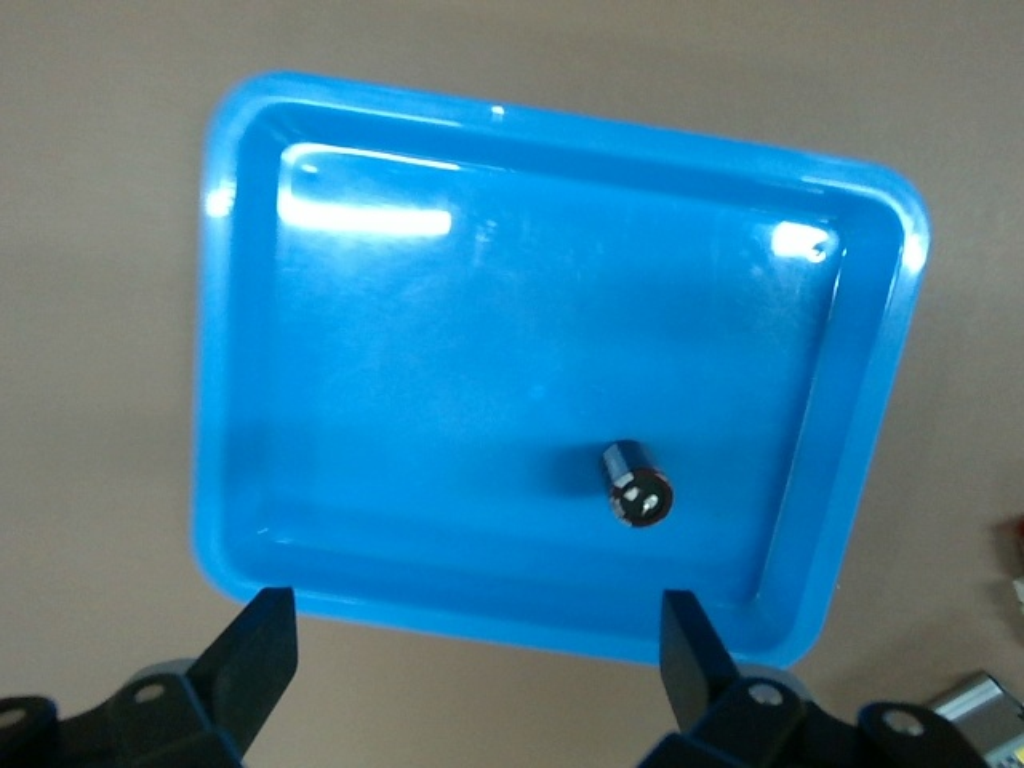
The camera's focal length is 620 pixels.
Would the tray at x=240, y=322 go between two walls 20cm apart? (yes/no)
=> no
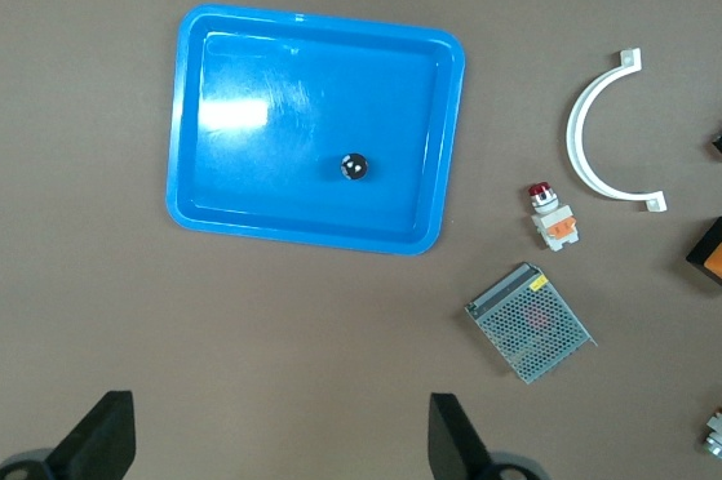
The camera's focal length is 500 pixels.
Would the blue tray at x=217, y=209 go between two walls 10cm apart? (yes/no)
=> no
